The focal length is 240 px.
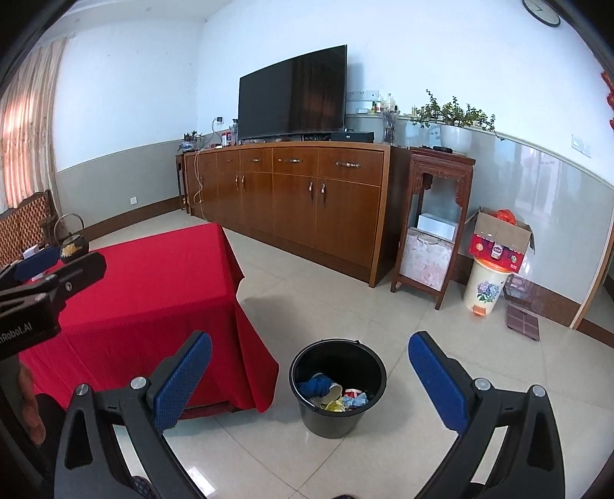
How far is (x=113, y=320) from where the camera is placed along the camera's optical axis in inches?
14.09

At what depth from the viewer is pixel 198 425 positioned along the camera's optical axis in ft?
1.84

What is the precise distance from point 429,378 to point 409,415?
0.74 meters

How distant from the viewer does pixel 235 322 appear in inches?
18.32

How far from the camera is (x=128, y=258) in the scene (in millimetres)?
596

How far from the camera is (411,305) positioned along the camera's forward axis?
1146 millimetres

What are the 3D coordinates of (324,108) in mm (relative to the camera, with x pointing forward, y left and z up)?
(1338, -96, 1053)

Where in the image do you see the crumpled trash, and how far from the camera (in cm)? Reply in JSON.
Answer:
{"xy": [334, 394], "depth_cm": 60.0}

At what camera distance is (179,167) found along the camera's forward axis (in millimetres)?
2539

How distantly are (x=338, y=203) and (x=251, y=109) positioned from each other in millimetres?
1349

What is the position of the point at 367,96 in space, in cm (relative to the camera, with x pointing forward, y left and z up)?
(126.8, -38.6, 114.2)

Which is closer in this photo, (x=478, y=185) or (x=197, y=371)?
(x=197, y=371)

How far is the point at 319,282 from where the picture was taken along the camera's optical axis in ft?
4.41

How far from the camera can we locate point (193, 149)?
247.3 cm

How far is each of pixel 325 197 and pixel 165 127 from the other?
2597 mm

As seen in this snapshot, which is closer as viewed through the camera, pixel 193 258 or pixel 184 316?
pixel 184 316

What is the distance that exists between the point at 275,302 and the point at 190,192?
76.84 inches
